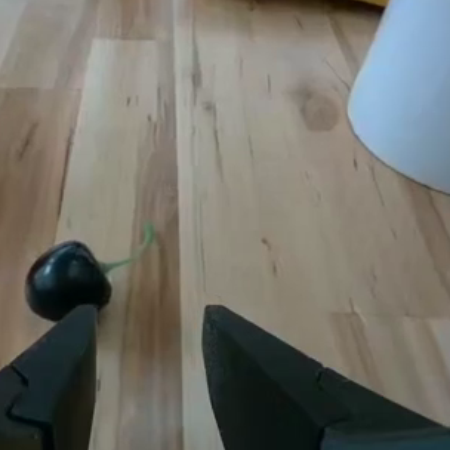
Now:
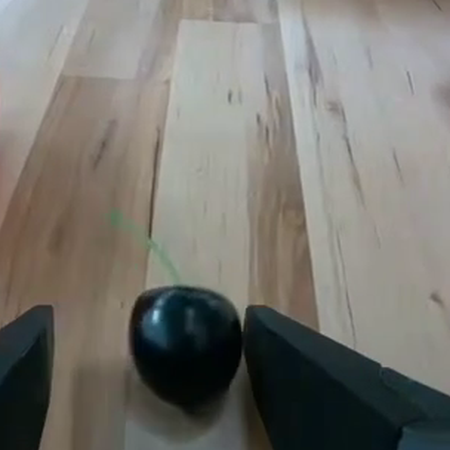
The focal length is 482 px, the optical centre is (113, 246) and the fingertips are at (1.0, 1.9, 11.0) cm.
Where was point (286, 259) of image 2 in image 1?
[161, 219]
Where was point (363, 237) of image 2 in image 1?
[219, 202]
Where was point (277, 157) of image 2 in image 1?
[161, 146]
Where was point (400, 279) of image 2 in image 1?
[241, 229]
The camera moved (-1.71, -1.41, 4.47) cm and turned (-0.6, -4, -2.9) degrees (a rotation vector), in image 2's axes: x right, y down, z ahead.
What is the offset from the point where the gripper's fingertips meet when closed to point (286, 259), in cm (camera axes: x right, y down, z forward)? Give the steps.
Match in image 1: (161, 219)
Lens distortion: small
With the camera's turn undone = (161, 219) rotated by (0.6, 4, 2.9) degrees = (197, 217)
Shift in x = 197 - 286 = -89 px
Pixels from centre = 197 - 113 = 84 px
Depth = (focal length * move right - pixels from centre * move ahead) / shift = (482 * (-1.71) - 84 * 4.47) / (-89) = (-824.22 - 375.48) / (-89) = -1199.7 / (-89) = 13.5 cm
Right of the camera = (x - centre x) * depth / focal length = (286 - 113) * 13.5 / 482 = 4.8 cm
Down from the camera = (y - centre y) * depth / focal length = (259 - 246) * 13.5 / 482 = 0.4 cm
Offset = (right, down, depth) - fingertips = (4.8, 0.4, 13.5) - (1.0, 1.9, 11.0) = (3.8, -1.5, 2.5) cm
Is that point where the fingertips would close? no
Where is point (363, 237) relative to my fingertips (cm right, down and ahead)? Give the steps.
Match in image 1: (219, 202)
Lens distortion: small
With the camera's turn undone = (219, 202) rotated by (0.6, 4, 2.9) degrees = (257, 202)
Shift in x = 257 - 363 = -106 px
Pixels from centre = 257 - 113 = 144 px
Depth = (focal length * move right - pixels from centre * move ahead) / shift = (482 * (-1.71) - 144 * 4.47) / (-106) = (-824.22 - 643.68) / (-106) = -1467.9 / (-106) = 13.8 cm
Right of the camera = (x - centre x) * depth / focal length = (363 - 113) * 13.8 / 482 = 7.2 cm
Down from the camera = (y - centre y) * depth / focal length = (237 - 246) * 13.8 / 482 = -0.3 cm
Offset = (right, down, depth) - fingertips = (7.2, -0.3, 13.8) - (1.0, 1.9, 11.0) = (6.2, -2.2, 2.8) cm
Is that point where the fingertips would close? no
